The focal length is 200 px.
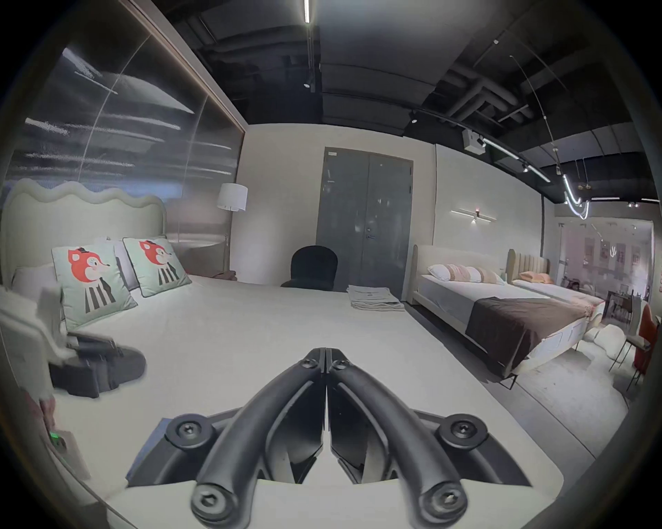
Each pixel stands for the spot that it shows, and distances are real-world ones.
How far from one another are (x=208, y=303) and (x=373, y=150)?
3021 mm

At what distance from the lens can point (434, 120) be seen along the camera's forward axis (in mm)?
2636

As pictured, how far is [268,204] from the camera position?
8.993ft

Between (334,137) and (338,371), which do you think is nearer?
(338,371)

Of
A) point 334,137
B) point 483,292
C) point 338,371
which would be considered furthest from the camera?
point 334,137

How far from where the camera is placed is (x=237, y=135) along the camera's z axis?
2.410m

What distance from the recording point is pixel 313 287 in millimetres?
1790

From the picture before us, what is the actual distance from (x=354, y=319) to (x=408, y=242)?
7.842 feet

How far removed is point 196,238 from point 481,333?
9.970ft

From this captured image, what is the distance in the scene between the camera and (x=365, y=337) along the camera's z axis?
72.7 centimetres

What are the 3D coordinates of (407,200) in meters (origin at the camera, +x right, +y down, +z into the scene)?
(1.195, -1.024, 2.833)

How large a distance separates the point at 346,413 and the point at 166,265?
1360 mm

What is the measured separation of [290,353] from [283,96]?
150.11 inches

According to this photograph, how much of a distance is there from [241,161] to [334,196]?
1.622 m

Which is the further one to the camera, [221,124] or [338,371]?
[221,124]

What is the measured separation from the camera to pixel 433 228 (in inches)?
113.56

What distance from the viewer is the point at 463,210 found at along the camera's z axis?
2.829m

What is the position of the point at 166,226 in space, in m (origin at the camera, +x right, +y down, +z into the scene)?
(-1.512, -0.363, 1.360)

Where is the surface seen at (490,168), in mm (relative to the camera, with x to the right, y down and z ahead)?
(3203, -1955, 2741)

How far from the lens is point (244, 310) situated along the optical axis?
2.798ft

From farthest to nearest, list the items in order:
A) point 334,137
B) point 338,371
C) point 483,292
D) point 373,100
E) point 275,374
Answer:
point 334,137 > point 373,100 > point 483,292 > point 275,374 > point 338,371

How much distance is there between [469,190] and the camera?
2791 mm

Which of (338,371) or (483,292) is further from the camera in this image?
(483,292)
